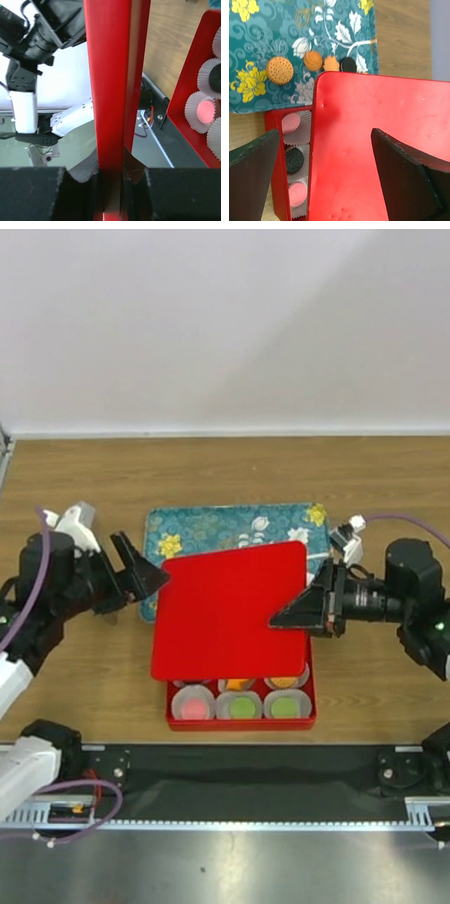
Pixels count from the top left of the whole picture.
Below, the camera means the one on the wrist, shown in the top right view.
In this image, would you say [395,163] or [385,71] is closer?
[395,163]

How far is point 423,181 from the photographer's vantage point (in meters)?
0.07

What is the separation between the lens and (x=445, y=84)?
217 millimetres

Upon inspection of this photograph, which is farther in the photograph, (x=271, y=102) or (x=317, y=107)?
(x=271, y=102)

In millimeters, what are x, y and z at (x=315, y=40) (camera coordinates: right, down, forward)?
(-49, -144, 368)

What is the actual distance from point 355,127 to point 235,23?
248mm

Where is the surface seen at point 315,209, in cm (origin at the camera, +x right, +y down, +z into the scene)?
(-2.6, 10.8, 19.2)

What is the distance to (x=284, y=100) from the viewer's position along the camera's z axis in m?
0.32

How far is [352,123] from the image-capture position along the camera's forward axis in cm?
18.3

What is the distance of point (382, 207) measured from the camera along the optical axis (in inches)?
8.51

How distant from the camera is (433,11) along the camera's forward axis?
0.76m

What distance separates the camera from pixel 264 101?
30.0cm

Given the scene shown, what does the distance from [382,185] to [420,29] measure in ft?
2.36

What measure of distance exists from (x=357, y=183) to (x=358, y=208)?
3.3 cm

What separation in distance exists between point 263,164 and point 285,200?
201mm

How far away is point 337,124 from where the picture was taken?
0.18m

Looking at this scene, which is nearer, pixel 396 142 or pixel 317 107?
pixel 396 142

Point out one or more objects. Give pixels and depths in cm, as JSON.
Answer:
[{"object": "teal tray", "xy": [233, 41], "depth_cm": 26.6}]
